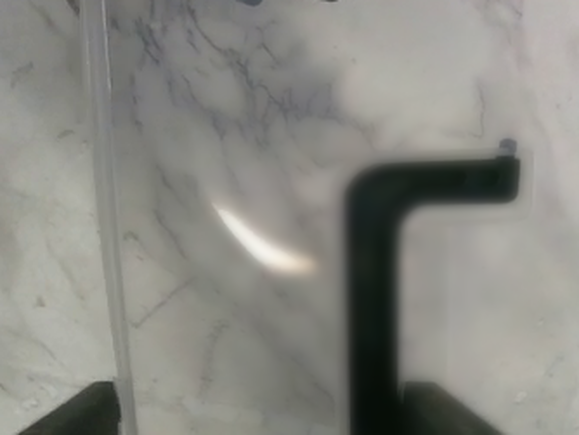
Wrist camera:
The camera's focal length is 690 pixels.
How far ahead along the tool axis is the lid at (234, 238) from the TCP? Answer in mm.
69 millimeters
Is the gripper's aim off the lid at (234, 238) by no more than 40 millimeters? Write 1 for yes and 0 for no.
1
